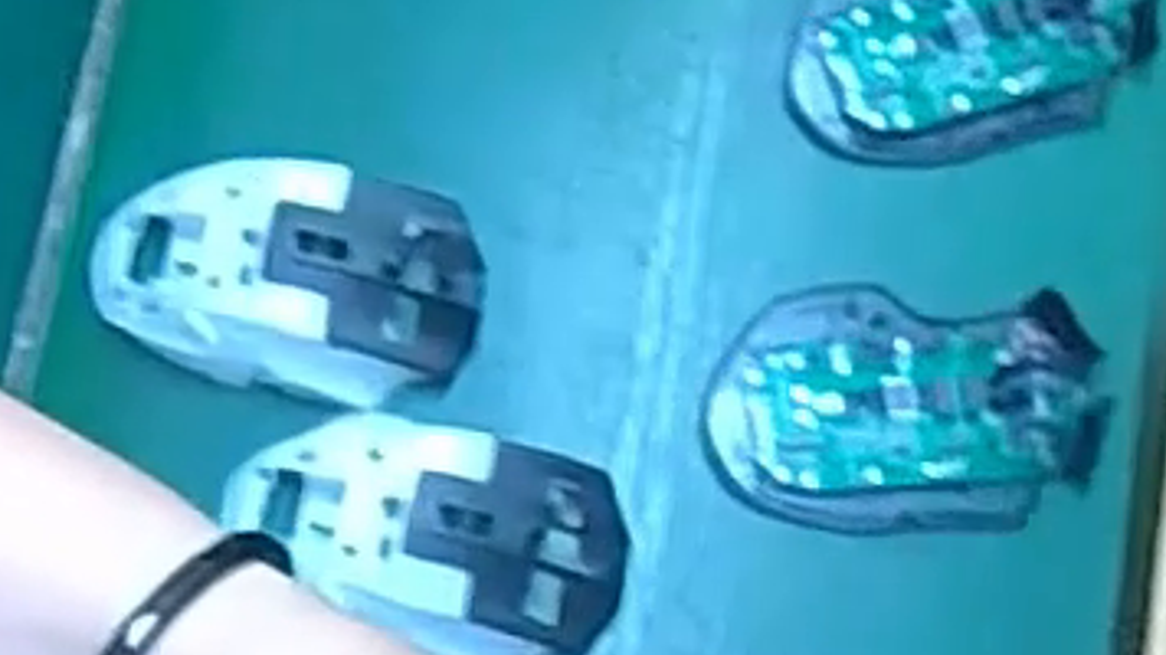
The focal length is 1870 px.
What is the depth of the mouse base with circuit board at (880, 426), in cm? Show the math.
Opposite edges: (699, 408), (1108, 408)
Actual span ~ 12.2 cm
Span in the image = 1108 - 699 = 409 px
Distance from the camera = focal length * actual span / span in the image = 1870 * 12.2 / 409 = 55.8 cm
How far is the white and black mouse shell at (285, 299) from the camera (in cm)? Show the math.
Opposite edges: (94, 236), (482, 318)
Actual span ~ 11.7 cm
Span in the image = sqrt((482 - 94)**2 + (318 - 236)**2) = 397 px
Distance from the camera = focal length * actual span / span in the image = 1870 * 11.7 / 397 = 55.1 cm
